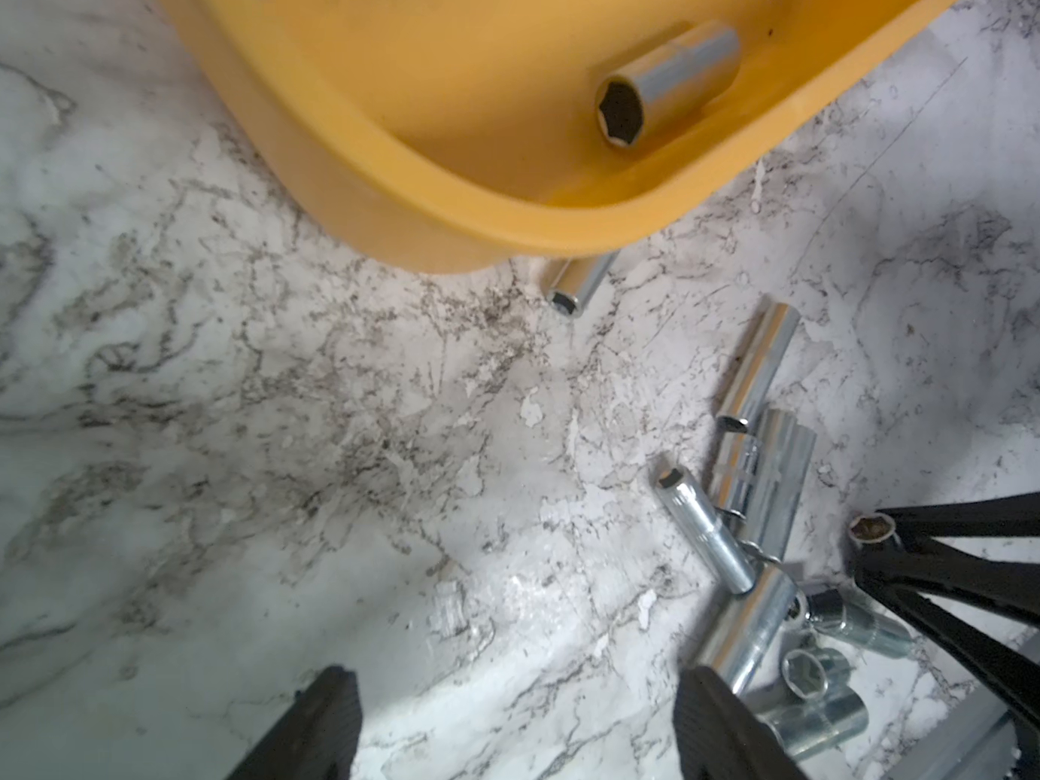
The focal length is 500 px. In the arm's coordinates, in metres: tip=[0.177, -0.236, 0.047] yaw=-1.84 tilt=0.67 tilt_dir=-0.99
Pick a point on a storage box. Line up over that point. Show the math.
Storage box: pixel (396, 201)
Where the gripper would land: (438, 619)
Gap right in the picture ≈ -0.027 m
Gap up in the picture ≈ 0.073 m
Picture right, in the arm's axes = (cos(yaw), sin(yaw)) = (cos(-1.84), sin(-1.84)) = (-0.266, -0.964)
Picture up, in the arm's axes = (-sin(yaw), cos(yaw)) = (0.964, -0.266)
Move = gap right × picture right + gap up × picture up = -0.027 × (-0.266, -0.964) + 0.073 × (0.964, -0.266) = (0.078, 0.007) m
Target = tip + move = (0.177, -0.236) + (0.078, 0.007) = (0.255, -0.229) m
Length of the move = √(0.078² + 0.007²) = 0.078 m
Already lined up (within 0.02 m)? 0.078 ≥ 0.02, so no
